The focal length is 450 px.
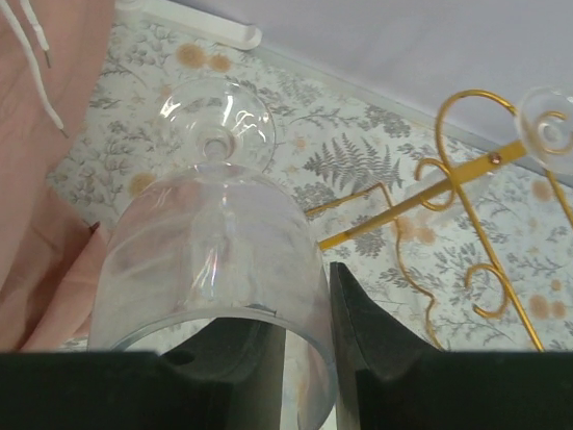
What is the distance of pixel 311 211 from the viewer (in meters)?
0.61

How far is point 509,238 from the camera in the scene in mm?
698

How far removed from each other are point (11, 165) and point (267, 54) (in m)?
0.40

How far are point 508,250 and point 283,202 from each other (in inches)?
25.90

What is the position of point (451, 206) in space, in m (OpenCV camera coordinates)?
(0.258, -0.013, 0.681)

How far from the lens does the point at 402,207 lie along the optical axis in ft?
1.40

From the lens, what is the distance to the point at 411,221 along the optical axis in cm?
65.6

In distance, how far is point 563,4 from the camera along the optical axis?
0.47 metres

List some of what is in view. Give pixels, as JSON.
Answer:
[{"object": "gold wire wine glass rack", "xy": [456, 175]}]

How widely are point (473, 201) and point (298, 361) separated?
645 mm

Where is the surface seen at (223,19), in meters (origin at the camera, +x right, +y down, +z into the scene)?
(-0.089, -0.277, 0.635)

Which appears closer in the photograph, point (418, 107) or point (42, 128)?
point (42, 128)

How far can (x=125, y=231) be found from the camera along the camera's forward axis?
0.14 meters

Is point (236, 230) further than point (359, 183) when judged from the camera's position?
No

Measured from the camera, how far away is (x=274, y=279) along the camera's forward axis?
0.365 feet

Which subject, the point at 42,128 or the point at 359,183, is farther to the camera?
the point at 359,183

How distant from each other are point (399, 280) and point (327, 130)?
24.1 centimetres

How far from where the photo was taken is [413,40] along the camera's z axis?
58.7cm
